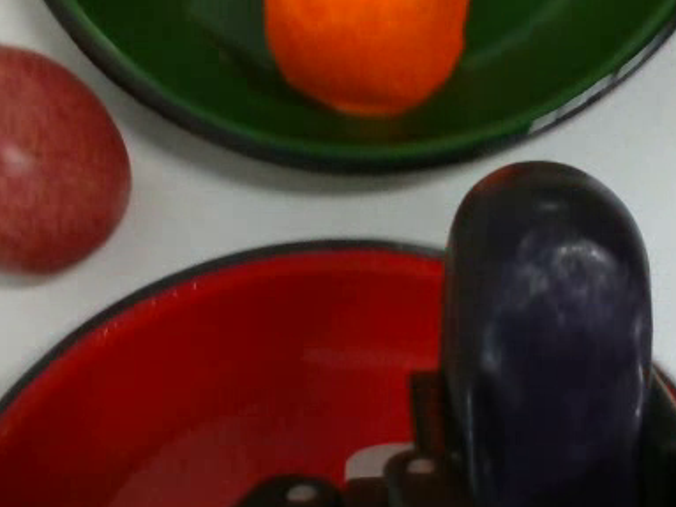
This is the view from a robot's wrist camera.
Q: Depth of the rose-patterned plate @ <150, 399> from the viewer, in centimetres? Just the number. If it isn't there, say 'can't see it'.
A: can't see it
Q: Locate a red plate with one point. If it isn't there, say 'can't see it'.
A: <150, 446>
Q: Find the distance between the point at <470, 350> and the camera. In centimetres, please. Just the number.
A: 16.7
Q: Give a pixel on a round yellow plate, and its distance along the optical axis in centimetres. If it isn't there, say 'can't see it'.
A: can't see it
